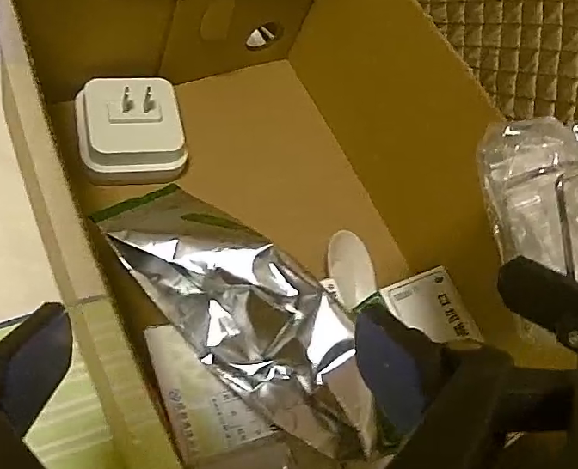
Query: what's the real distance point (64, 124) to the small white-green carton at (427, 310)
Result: approx. 24.4 centimetres
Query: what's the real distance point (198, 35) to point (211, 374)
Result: approx. 20.8 centimetres
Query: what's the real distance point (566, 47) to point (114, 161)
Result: approx. 56.2 centimetres
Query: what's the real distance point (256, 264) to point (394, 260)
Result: approx. 14.9 centimetres
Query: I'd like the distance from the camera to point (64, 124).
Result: approx. 37.7 centimetres
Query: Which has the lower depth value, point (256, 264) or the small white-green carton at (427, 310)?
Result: point (256, 264)
